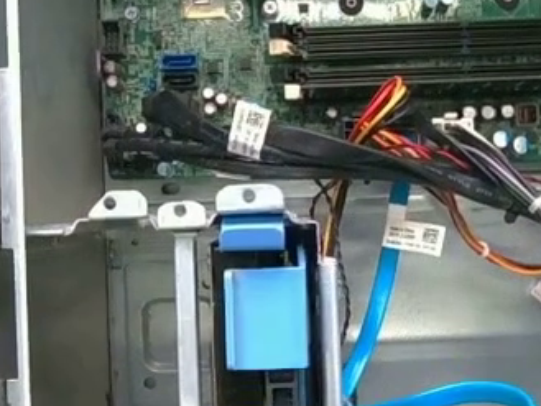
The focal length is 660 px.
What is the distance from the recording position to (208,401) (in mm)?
176

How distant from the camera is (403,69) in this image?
0.981 feet

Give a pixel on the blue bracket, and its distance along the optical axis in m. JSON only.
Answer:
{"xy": [265, 313], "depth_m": 0.169}

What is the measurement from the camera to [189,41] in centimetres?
31.1

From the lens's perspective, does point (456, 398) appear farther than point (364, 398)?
No

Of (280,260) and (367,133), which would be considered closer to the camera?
(280,260)

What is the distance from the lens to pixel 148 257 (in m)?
0.32

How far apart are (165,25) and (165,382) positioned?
0.17m

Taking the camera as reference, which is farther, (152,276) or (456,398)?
(152,276)

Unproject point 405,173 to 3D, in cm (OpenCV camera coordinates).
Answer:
(5.1, -1.1, 24.6)

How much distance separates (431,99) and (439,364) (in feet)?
0.43

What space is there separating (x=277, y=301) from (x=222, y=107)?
0.510 ft

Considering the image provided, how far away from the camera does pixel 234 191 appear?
16.9cm

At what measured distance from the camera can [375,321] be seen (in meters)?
0.26

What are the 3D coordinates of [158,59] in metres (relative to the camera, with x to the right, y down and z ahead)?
(-0.053, -0.068, 0.310)

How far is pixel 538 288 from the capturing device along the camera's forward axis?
31.8cm

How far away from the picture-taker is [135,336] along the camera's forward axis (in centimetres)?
32.4

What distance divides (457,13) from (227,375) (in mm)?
215
